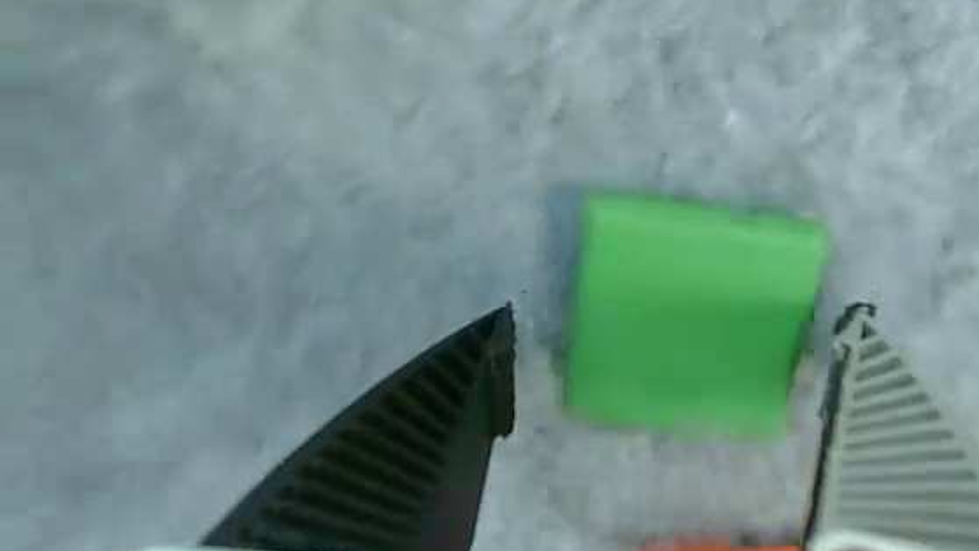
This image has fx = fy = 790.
How far does the camera sit from the green square at x=695, y=295 (millimeters)? Answer in a sentence.
The camera's distance to the green square at x=695, y=295 comes out to 115 mm.
How wide is the green square at x=695, y=295, for grasping purposes (millimeters)? Answer in a sentence.
A grasp on the green square at x=695, y=295 requires a jaw opening of about 34 mm.
